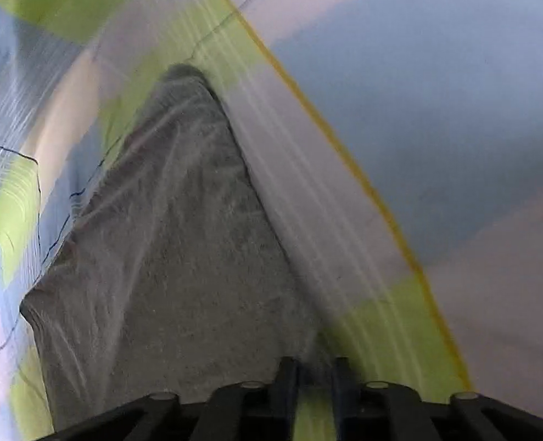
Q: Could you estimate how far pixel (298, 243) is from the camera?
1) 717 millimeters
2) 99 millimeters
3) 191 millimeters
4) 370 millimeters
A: 3)
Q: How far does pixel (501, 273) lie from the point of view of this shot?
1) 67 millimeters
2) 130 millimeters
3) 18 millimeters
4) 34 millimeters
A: 2)
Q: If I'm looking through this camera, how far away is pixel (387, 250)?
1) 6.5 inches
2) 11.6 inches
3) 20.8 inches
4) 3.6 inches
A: 1)
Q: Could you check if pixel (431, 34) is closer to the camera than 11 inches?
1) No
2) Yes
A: 2)
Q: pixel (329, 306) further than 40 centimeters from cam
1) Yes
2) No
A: 2)
